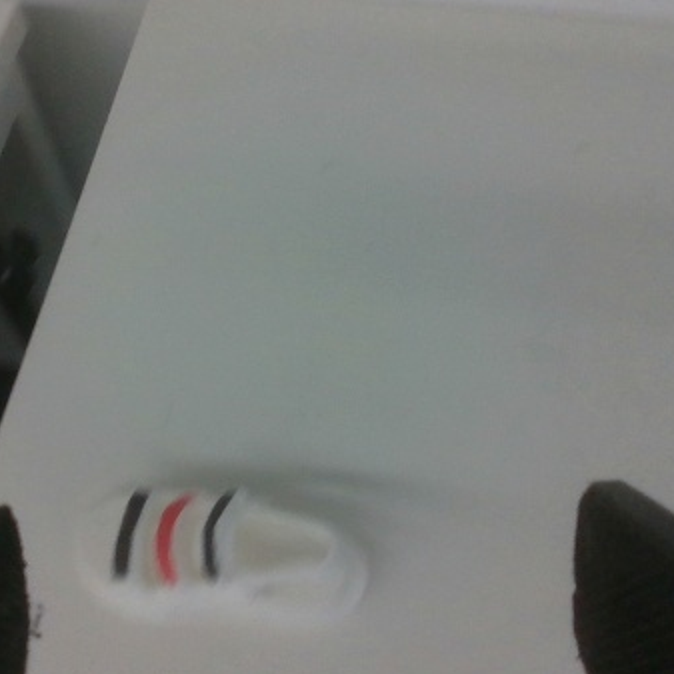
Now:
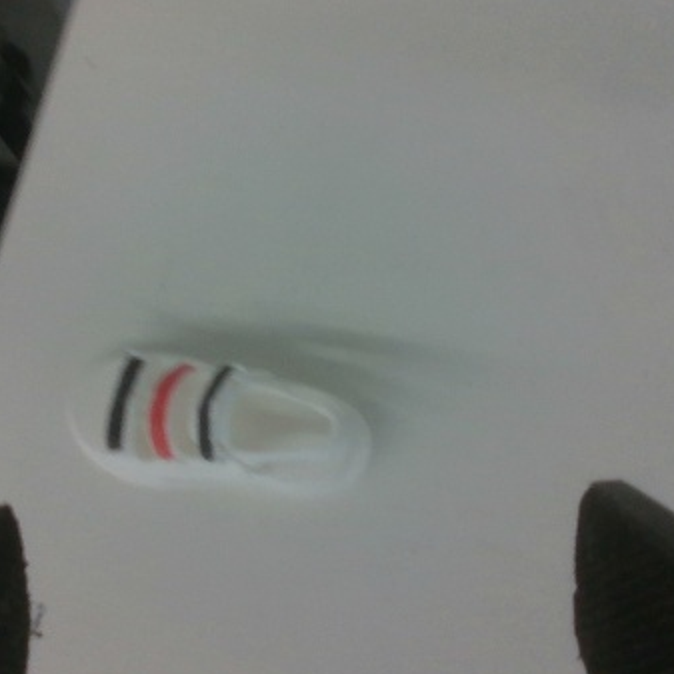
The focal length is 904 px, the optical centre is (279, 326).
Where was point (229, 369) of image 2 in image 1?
[231, 493]
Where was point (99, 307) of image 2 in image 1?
[102, 451]
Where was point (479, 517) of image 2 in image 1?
[475, 642]
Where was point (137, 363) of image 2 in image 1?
[142, 497]
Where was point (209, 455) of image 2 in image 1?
[213, 574]
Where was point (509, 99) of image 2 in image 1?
[472, 262]
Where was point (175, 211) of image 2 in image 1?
[174, 363]
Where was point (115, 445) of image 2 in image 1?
[121, 572]
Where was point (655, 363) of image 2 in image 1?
hidden
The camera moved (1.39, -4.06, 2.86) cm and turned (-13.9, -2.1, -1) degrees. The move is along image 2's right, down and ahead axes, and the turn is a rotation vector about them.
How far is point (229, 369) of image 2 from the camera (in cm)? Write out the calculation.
In image 1: (231, 493)
Lens distortion: small
With the camera's turn undone = (231, 493) rotated by (13.9, 2.1, 1) degrees = (264, 271)
Disparity in y = 271 − 369 = -98 px
Pixels from centre = 271 − 326 = -55 px
Depth = (focal length × move down − pixels from centre × move ahead) ÷ disparity = (904 × (-4.06) − (-55) × 2.86) ÷ (-98) = (-3670.24 − (-157.3)) ÷ (-98) = -3512.94 ÷ (-98) = 35.8 cm
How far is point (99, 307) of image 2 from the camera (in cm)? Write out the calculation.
In image 1: (102, 451)
Lens distortion: small
With the camera's turn undone = (102, 451) rotated by (13.9, 2.1, 1) degrees = (137, 228)
Disparity in y = 228 − 307 = -79 px
Pixels from centre = 228 − 326 = -98 px
Depth = (focal length × move down − pixels from centre × move ahead) ÷ disparity = (904 × (-4.06) − (-98) × 2.86) ÷ (-79) = (-3670.24 − (-280.28)) ÷ (-79) = -3389.96 ÷ (-79) = 42.9 cm
